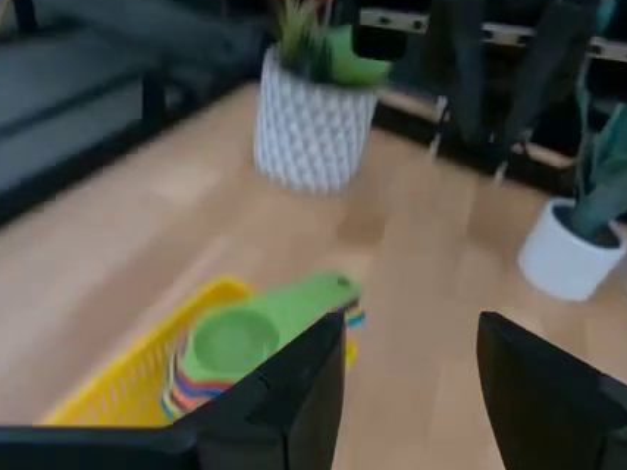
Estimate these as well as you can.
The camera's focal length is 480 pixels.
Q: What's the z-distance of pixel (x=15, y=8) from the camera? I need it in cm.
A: 263.0 cm
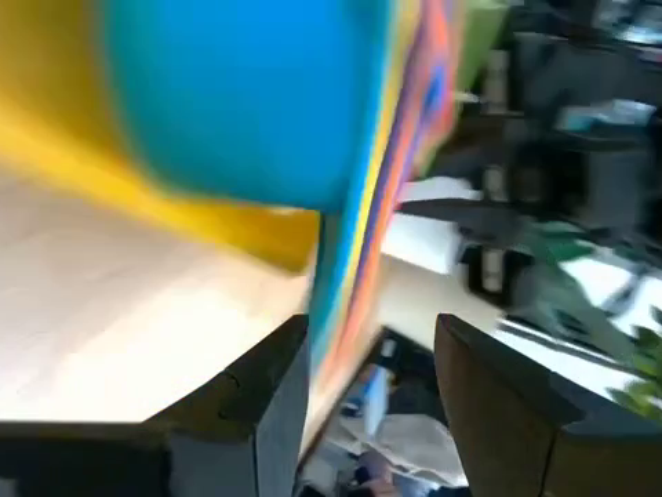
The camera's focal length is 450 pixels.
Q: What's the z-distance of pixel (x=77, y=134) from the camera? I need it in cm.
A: 12.6 cm
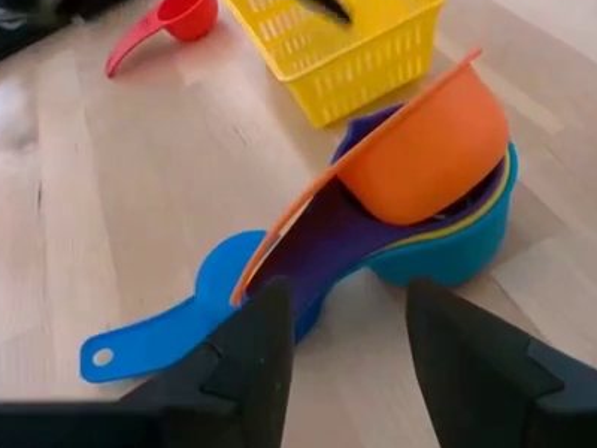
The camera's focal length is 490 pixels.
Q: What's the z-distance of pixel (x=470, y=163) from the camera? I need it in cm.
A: 17.8 cm
